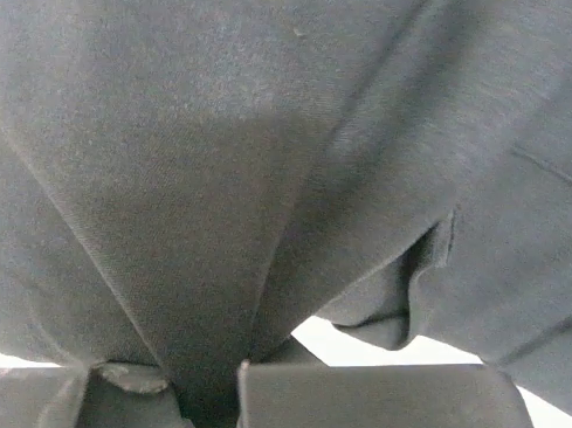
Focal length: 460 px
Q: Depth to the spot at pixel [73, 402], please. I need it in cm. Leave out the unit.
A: 3.1
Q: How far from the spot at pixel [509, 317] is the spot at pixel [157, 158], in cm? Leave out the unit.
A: 11.6
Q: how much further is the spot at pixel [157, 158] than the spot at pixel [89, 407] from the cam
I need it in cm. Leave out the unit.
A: 6.0
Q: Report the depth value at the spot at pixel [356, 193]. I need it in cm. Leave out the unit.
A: 10.5
